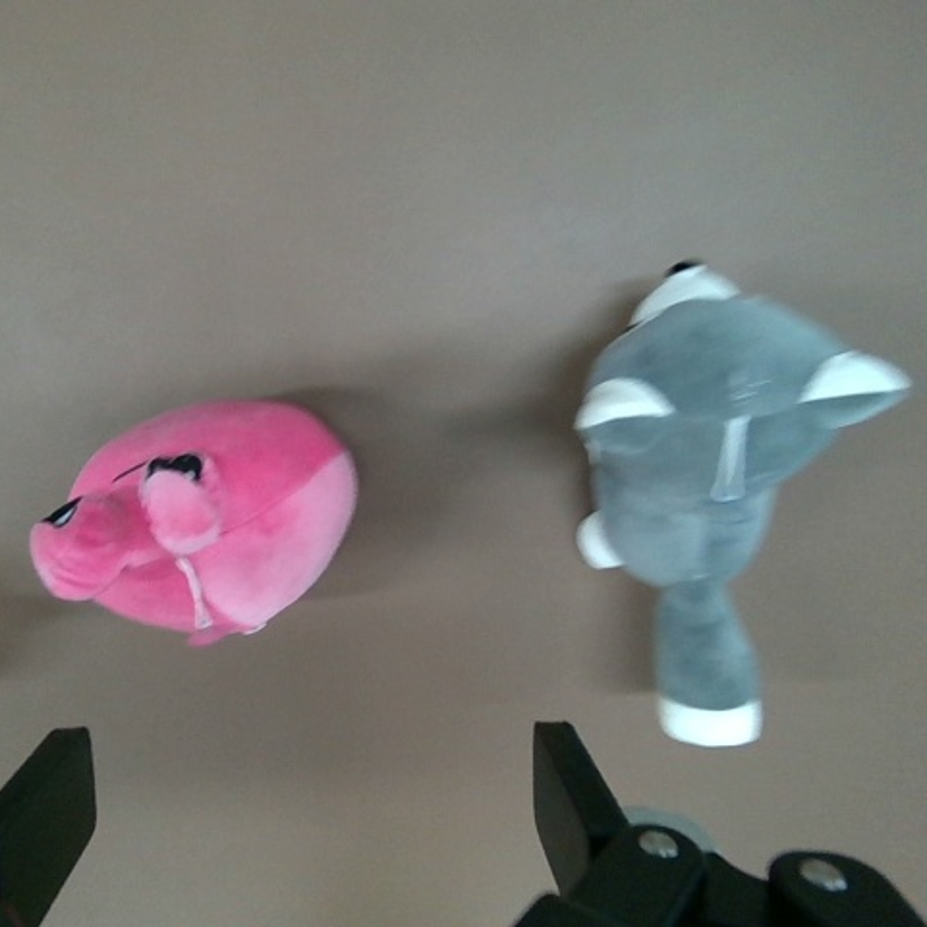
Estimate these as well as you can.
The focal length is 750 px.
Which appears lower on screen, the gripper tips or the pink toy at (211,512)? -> The gripper tips.
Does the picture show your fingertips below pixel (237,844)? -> No.
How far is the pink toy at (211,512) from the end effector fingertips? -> Roughly 21.7 centimetres.
